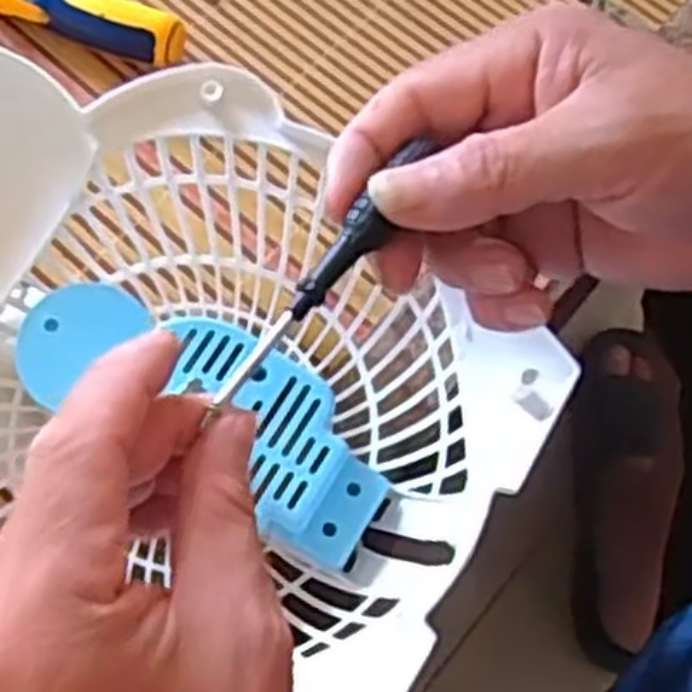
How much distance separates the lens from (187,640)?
0.822 feet

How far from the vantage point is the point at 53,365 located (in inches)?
17.09

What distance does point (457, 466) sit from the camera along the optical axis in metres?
0.407

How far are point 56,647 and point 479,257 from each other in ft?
0.570

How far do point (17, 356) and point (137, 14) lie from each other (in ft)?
0.587

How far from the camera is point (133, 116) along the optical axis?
41.1 centimetres

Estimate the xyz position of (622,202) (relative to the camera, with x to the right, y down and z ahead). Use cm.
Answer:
(7.8, -4.1, 30.8)

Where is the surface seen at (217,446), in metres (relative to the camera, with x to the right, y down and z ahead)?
(-0.036, 0.027, 0.296)

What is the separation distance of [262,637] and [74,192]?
0.232 meters

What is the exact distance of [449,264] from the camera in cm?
33.9

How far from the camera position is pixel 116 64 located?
20.41 inches

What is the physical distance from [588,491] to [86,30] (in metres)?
0.577

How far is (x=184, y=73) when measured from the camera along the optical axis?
16.22 inches

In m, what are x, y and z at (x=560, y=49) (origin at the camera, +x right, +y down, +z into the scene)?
(0.063, -0.088, 0.320)

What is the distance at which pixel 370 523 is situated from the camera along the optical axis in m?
0.436

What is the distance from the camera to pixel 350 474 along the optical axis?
43.0 cm

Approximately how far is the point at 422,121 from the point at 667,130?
0.075 metres

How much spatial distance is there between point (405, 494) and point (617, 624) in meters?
0.533
